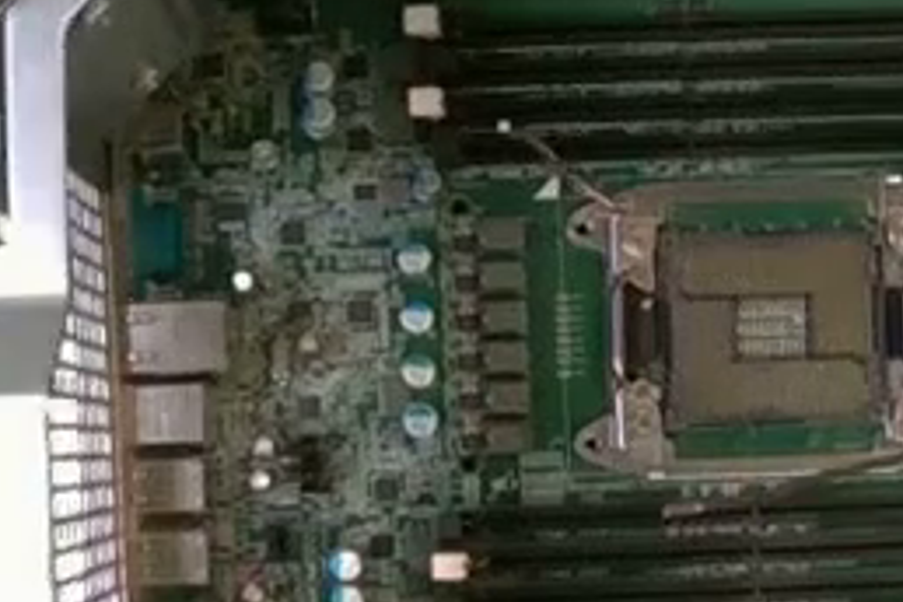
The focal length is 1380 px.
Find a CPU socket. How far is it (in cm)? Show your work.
Location: (782, 337)
Edges: (760, 187), (778, 473)
Apparent size = √((778 − 760)² + (473 − 187)²) = 287 px
Physical size ≈ 7.4 cm
Depth = focal length × physical size / apparent size = 1380 × 7.4 / 287 = 35.6 cm
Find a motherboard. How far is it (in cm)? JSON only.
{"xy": [729, 418], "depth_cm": 35.3}
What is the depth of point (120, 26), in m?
0.251
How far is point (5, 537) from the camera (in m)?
0.207
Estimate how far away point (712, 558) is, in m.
0.354
